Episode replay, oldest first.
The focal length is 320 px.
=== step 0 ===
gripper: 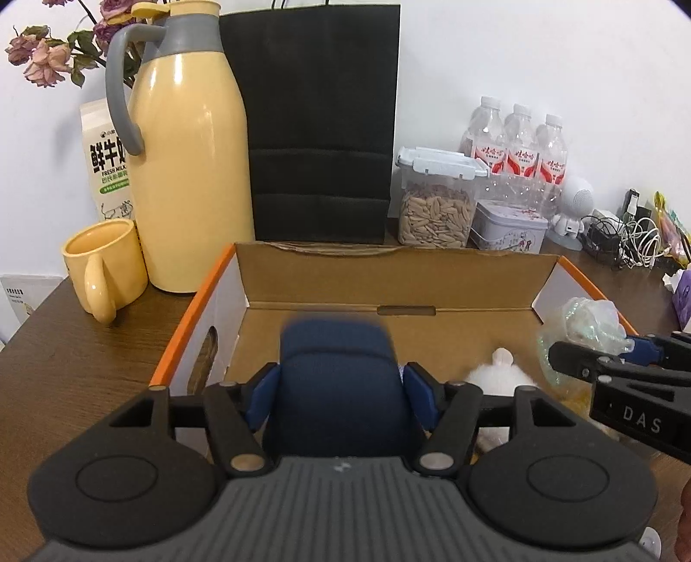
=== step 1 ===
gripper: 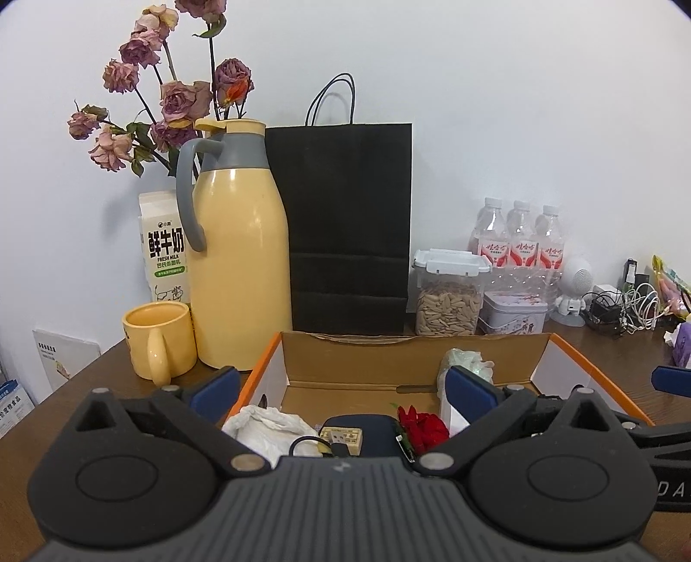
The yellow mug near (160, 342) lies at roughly 322 mm from the camera.
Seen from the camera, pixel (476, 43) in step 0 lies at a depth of 376 mm.
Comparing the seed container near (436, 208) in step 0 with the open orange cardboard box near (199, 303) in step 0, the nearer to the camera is the open orange cardboard box.
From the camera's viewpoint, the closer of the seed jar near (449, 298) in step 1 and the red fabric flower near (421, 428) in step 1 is the red fabric flower.
